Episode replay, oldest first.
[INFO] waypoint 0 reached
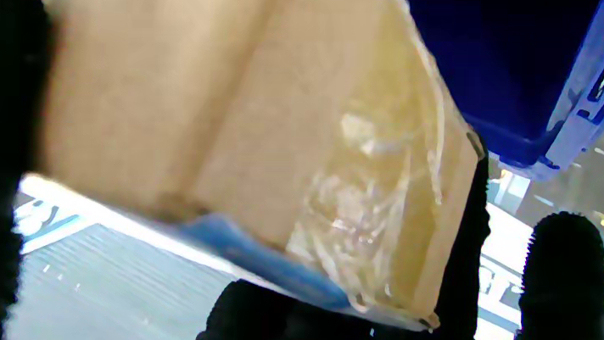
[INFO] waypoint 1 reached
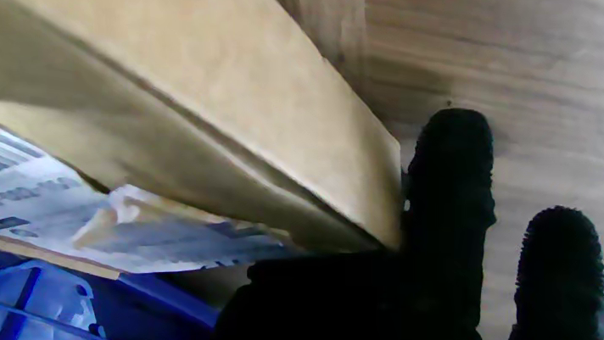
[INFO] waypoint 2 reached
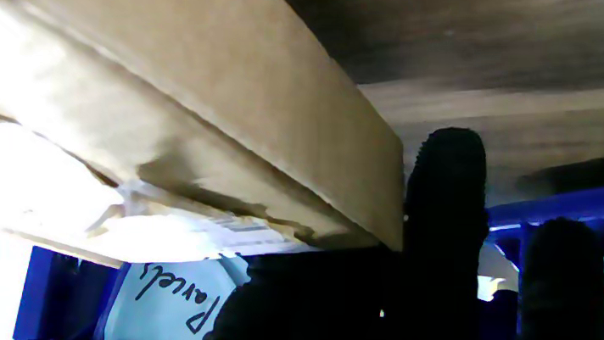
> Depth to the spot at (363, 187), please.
In this image, the depth of the spot at (363, 187) is roughly 9.4 cm.
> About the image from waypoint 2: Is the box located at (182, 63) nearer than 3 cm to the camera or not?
No
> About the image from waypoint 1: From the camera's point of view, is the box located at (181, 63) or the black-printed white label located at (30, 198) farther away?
Of the two, the black-printed white label located at (30, 198) and the box located at (181, 63), the farther is the black-printed white label.
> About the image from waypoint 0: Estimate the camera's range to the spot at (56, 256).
Relative to the camera, the spot at (56, 256) sits at a depth of 34.3 cm.
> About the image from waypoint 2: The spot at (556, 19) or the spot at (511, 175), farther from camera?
Ranking the spot at (556, 19) and the spot at (511, 175) by depth, the farther comes out as the spot at (511, 175).
